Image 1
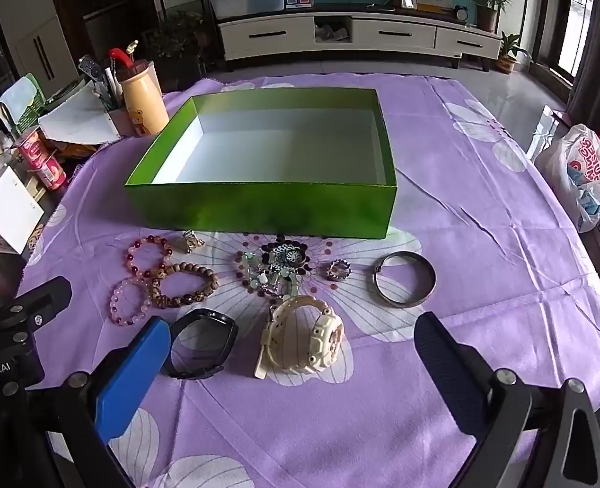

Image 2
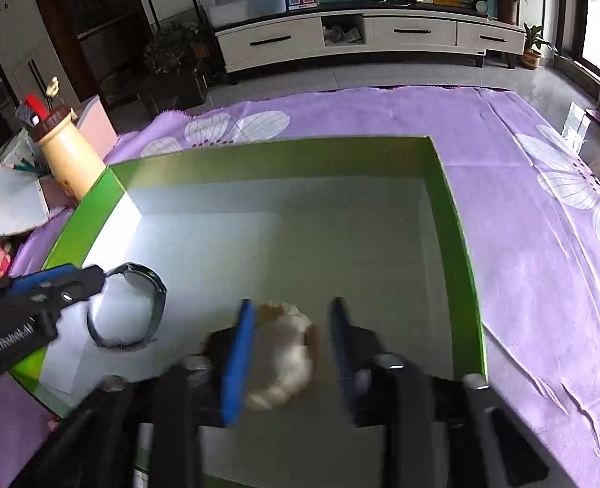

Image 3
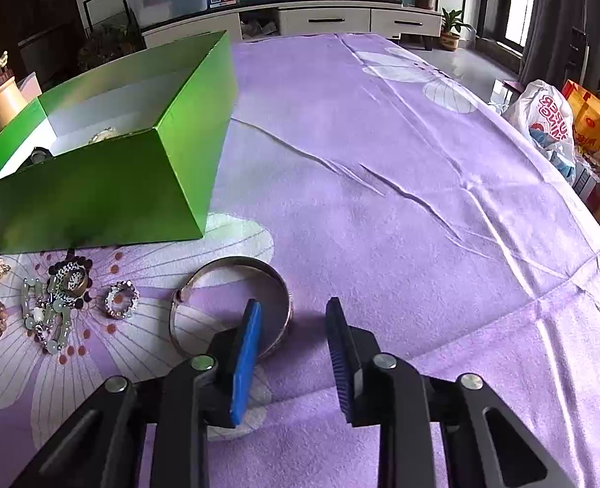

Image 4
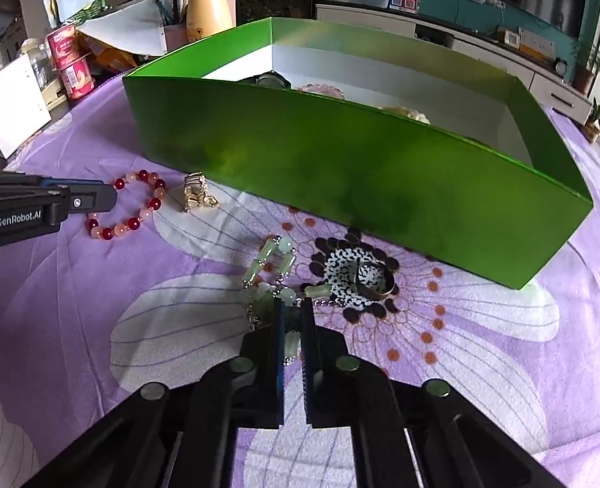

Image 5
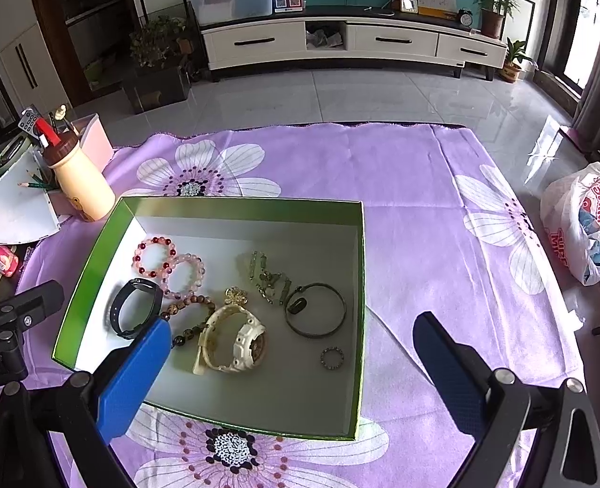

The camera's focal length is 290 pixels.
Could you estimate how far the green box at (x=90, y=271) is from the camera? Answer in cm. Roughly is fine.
25 cm
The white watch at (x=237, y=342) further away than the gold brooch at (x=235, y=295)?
nope
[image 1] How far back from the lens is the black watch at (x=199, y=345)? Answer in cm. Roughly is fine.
24 cm
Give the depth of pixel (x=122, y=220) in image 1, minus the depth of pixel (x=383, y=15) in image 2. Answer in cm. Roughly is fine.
-88 cm
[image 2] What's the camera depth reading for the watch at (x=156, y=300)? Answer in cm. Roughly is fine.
21 cm
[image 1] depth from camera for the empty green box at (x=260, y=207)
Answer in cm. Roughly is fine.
27 cm
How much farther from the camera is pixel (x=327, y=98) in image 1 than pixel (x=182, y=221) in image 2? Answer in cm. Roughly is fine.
11 cm
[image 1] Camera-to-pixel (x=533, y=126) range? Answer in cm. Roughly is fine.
126 cm
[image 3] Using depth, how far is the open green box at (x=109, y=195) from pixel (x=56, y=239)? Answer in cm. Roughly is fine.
8 cm
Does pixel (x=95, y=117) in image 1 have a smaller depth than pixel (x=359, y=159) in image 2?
nope
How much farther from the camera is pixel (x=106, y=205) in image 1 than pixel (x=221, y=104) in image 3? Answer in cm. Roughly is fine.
15 cm
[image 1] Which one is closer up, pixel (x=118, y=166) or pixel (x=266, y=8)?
pixel (x=118, y=166)
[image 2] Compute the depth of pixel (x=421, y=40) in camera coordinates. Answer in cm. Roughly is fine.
132 cm
